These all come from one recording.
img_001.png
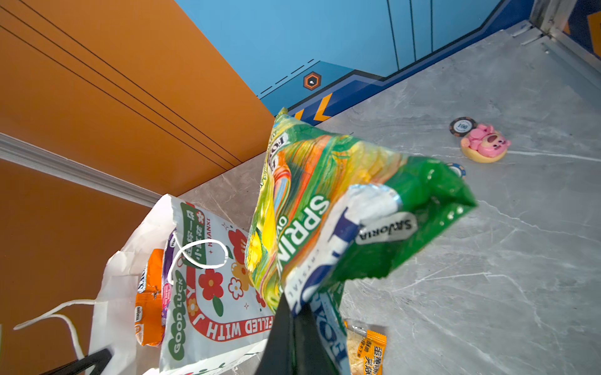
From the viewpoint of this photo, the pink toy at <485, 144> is 340 millimeters away.
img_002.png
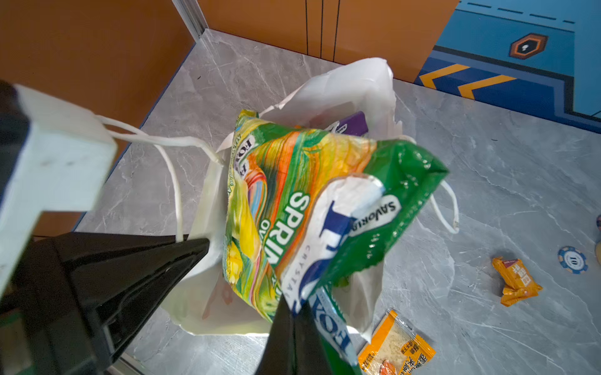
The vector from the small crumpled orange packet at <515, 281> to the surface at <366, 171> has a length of 439 millimeters.
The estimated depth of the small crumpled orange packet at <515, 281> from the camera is 330 millimeters.
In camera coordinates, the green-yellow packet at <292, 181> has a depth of 93 millimeters.
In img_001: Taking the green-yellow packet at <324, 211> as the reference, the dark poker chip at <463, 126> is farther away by 317 millimeters.
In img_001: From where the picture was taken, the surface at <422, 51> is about 478 millimeters away.
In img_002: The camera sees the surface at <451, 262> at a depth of 373 millimeters.
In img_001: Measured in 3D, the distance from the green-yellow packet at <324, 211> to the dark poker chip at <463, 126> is 455 millimeters.
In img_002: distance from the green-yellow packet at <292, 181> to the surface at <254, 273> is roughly 56 millimeters
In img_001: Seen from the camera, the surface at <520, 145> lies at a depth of 345 millimeters.
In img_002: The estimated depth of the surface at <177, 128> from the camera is 517 millimeters.
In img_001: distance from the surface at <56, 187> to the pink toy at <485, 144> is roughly 1057 millimeters
